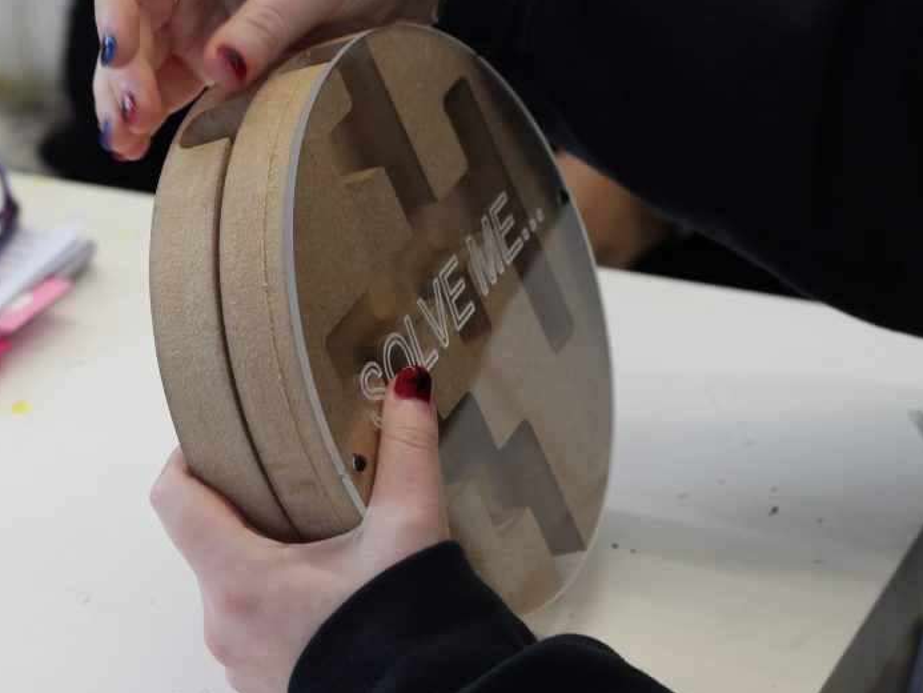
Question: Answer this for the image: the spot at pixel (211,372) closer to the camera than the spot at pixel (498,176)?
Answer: Yes.

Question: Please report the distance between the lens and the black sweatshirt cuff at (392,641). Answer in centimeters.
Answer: 67.4 cm.

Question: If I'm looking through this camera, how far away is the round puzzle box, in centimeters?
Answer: 70.5 cm.

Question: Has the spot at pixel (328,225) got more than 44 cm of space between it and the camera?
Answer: Yes.

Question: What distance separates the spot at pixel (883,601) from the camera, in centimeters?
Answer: 77.6 cm.

